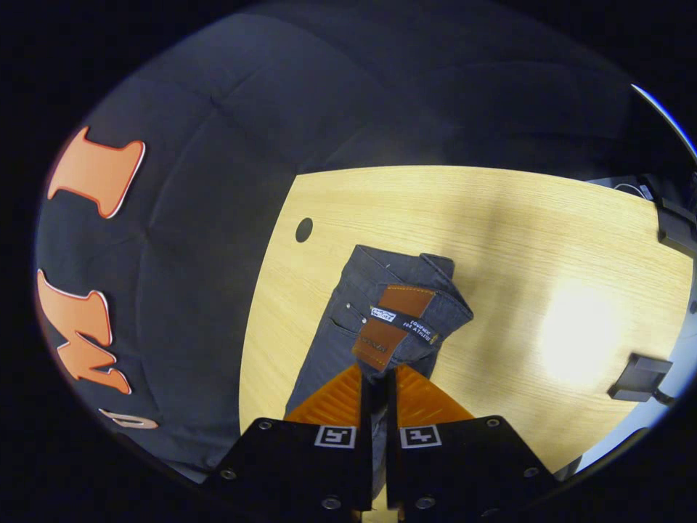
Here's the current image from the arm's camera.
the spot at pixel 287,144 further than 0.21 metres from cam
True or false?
True.
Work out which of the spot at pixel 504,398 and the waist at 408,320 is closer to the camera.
The waist at 408,320 is closer to the camera.
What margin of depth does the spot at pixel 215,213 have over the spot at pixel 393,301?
Estimated 0.256 metres.
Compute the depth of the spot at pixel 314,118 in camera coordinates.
Somewhere near 0.419 metres.
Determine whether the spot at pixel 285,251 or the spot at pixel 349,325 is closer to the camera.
The spot at pixel 349,325 sits closer.
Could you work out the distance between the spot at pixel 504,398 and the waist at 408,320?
0.184 metres
